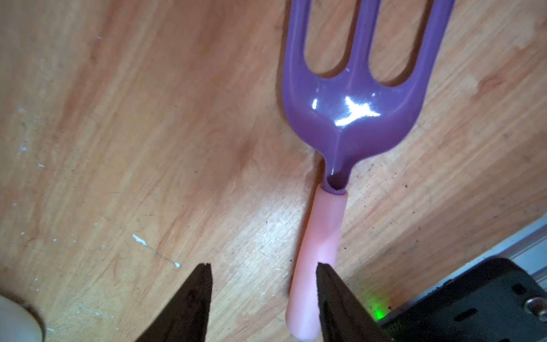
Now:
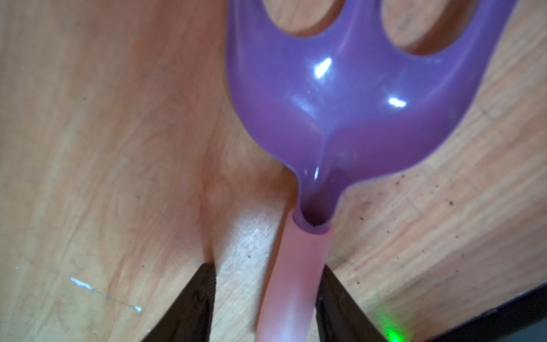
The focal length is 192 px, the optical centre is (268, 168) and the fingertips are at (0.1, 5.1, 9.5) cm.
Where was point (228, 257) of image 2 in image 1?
[251, 221]
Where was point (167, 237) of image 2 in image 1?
[210, 204]
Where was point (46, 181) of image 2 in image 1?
[137, 158]
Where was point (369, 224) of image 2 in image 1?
[351, 199]
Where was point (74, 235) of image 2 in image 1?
[145, 199]
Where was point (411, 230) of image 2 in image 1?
[381, 206]
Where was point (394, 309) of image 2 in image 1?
[373, 273]
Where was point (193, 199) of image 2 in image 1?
[233, 175]
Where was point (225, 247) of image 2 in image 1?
[250, 213]
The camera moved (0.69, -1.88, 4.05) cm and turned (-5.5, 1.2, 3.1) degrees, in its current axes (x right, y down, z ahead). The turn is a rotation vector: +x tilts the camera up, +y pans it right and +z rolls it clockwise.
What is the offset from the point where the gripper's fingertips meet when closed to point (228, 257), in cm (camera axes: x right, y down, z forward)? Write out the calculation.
In image 1: (251, 221)
Lens distortion: small
Without the rotation = (251, 221) rotated by (5.5, -1.2, -3.1) degrees = (250, 203)
Parallax in y = 203 − 257 = -54 px
Pixels from centre = 203 − 168 = 35 px
Depth = (focal length × move down − pixels from centre × move ahead) / parallax = (192 × (-1.88) − 35 × 4.05) / (-54) = (-360.96 − 141.75) / (-54) = -502.71 / (-54) = 9.3 cm
Right of the camera ≈ -1.9 cm
Down from the camera ≈ 4.0 cm
Offset = (right, down, depth) − fingertips = (-1.9, 4.0, 9.3) − (0.1, 5.1, 9.5) = (-2.0, -1.1, -0.2) cm
Between the fingers? maybe
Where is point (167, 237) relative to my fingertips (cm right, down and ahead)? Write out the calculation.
In image 1: (210, 204)
Lens distortion: small
Without the rotation = (210, 204) rotated by (5.5, -1.2, -3.1) degrees = (208, 189)
Parallax in y = 189 − 237 = -48 px
Pixels from centre = 189 − 168 = 21 px
Depth = (focal length × move down − pixels from centre × move ahead) / parallax = (192 × (-1.88) − 21 × 4.05) / (-48) = (-360.96 − 85.05) / (-48) = -446.01 / (-48) = 9.3 cm
Right of the camera = (x − centre x) × depth / focal length = (167 − 268) × 9.3 / 192 = -4.9 cm
Down from the camera = (y − centre y) × depth / focal length = (237 − 168) × 9.3 / 192 = 3.3 cm
Offset = (right, down, depth) − fingertips = (-4.9, 3.3, 9.3) − (0.1, 5.1, 9.5) = (-5.0, -1.8, -0.2) cm
Between the fingers? maybe
